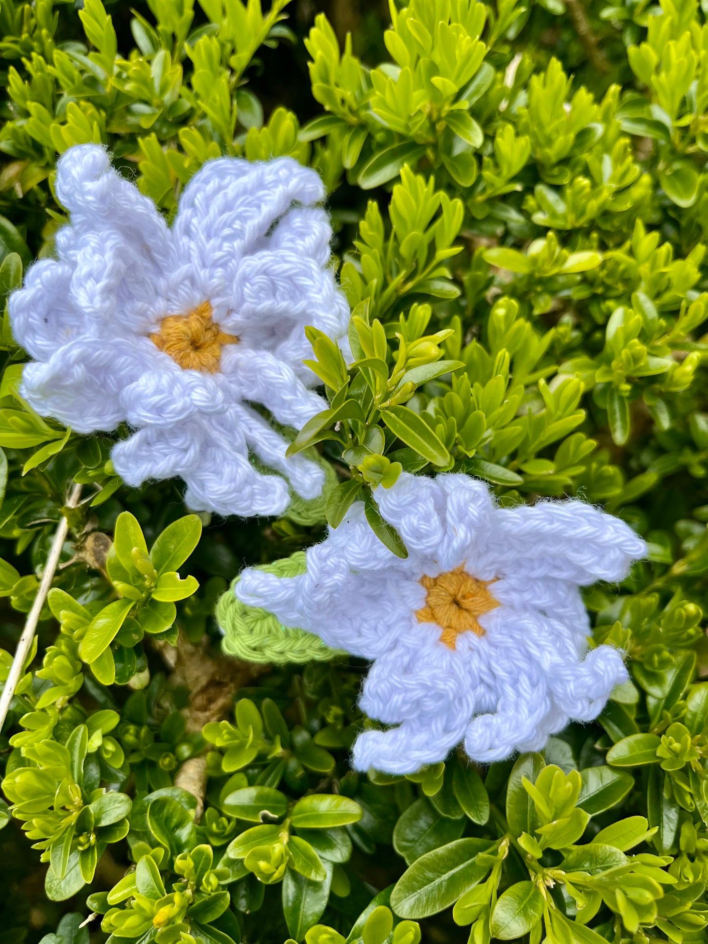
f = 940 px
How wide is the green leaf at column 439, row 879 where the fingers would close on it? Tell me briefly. Probably around 1.1 centimetres.
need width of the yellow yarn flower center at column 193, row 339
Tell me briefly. 1.5 centimetres or so.
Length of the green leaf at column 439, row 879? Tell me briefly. I make the green leaf at column 439, row 879 about 2.2 centimetres.
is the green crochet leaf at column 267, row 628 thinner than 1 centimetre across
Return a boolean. false
